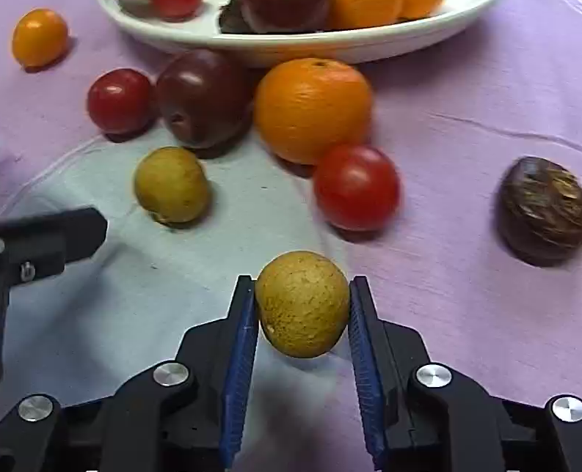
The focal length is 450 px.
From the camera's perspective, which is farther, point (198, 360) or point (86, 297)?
point (86, 297)

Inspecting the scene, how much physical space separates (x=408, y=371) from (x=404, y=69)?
17.0cm

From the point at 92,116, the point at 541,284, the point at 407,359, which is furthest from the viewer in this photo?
the point at 92,116

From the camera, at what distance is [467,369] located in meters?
0.130

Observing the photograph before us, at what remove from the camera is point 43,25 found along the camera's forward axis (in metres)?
0.217

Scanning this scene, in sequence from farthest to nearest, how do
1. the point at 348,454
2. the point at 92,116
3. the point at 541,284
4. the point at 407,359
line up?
the point at 92,116 → the point at 541,284 → the point at 348,454 → the point at 407,359

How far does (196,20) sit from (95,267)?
15.7 centimetres

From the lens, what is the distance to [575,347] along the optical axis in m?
0.129

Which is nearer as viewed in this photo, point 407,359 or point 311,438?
point 407,359

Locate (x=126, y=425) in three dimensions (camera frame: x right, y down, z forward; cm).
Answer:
(-2.6, 3.1, 6.6)

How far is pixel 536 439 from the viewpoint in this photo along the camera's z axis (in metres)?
0.066

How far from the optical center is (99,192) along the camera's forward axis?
0.584 feet

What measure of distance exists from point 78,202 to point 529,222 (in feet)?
0.569

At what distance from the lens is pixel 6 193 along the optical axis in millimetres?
180

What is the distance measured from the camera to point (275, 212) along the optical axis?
6.64 inches

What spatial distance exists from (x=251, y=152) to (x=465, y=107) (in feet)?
0.333

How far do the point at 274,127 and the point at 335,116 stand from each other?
0.023 meters

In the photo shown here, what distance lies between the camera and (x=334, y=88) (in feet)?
0.508

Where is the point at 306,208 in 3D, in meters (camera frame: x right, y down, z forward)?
(0.006, -0.010, 0.169)

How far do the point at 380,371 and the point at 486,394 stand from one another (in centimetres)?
2.1

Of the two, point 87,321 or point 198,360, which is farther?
point 87,321

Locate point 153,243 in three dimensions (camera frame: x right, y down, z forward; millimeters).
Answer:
(-51, 4, 164)

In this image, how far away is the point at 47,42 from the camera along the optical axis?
0.727 ft
